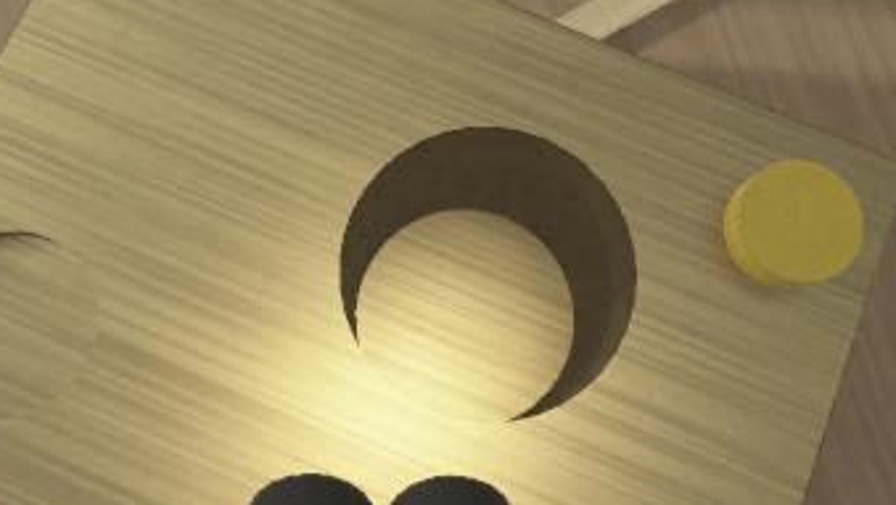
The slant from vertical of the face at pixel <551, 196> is 0°.
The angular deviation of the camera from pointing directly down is 10°.
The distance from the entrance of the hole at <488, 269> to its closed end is 55 millimeters.
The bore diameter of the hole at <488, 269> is 41 millimeters.
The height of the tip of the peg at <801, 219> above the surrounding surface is 7 millimeters.
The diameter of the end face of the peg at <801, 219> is 17 millimeters.
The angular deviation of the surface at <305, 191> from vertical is 90°.
